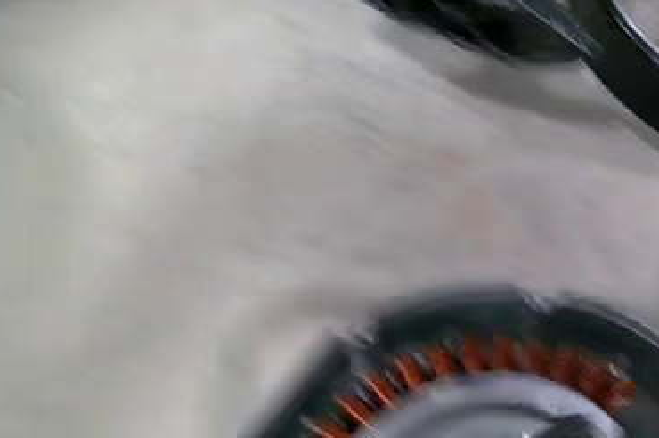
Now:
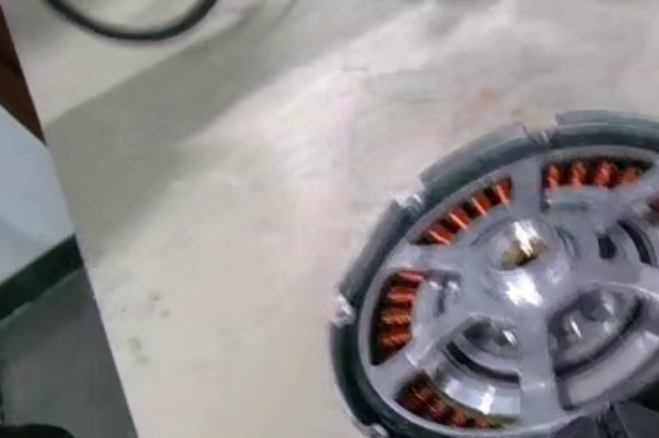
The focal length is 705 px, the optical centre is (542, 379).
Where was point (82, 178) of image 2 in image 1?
out of view
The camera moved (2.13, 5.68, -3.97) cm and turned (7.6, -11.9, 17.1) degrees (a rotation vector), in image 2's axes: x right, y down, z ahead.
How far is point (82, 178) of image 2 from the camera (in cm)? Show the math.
In image 1: out of view, so can't triangulate
Depth by eye ≈ 26.7 cm
